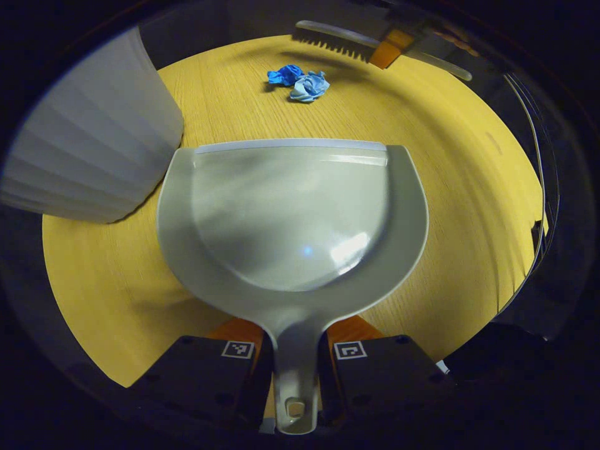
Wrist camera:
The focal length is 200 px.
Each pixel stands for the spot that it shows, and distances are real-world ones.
**Question:** How far would I have to move to get from pixel <306, 341> to pixel <400, 212> in a straight line?
**Answer:** 12.8cm

**Question:** Estimate the distance between the camera and pixel <306, 341>.
**Answer:** 9.5cm

**Question:** What is the Euclidean distance between pixel <231, 229> and pixel <394, 332>?
**Answer:** 20.1cm

**Question:** Of the two, pixel <161, 225> and pixel <400, 212>, which one is farther back?
**Answer:** pixel <400, 212>

**Question:** Can you tell me whether pixel <231, 229> or pixel <217, 344> is closer to the camera?
**Answer:** pixel <217, 344>

**Question:** What's the as-the-crow-flies distance from pixel <217, 344> to pixel <161, 225>?
**Answer:** 10.0cm

